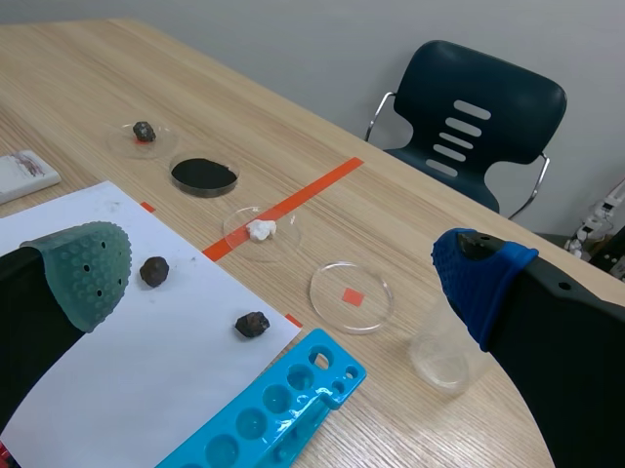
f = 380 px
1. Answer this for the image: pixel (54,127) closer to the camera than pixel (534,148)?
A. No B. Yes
B.
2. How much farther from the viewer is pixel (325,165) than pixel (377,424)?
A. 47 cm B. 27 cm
B.
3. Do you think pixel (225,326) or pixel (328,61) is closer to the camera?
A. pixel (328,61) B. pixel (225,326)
B.
